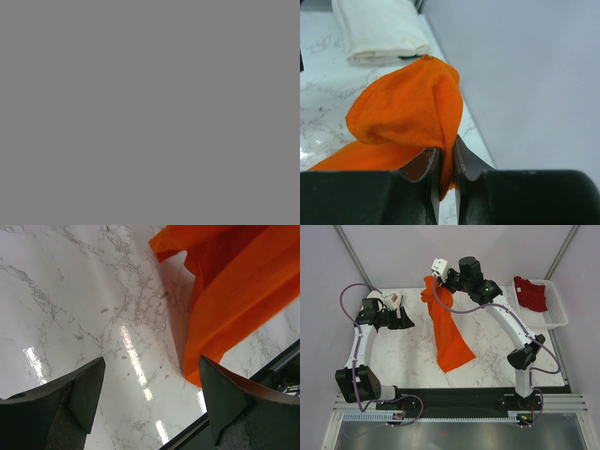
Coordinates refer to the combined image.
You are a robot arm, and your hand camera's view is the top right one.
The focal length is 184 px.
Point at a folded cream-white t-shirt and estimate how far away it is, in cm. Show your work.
Location: (379, 30)
Edge pixels: (341, 32), (426, 32)
Span in the image = 426 - 341 = 85 px
True span: about 23.9 cm
Depth = focal length * true span / span in the image = 184 * 23.9 / 85 = 51.7 cm
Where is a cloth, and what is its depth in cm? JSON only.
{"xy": [408, 107], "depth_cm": 12.8}
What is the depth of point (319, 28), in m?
0.51
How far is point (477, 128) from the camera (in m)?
0.66
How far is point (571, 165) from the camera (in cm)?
42.4
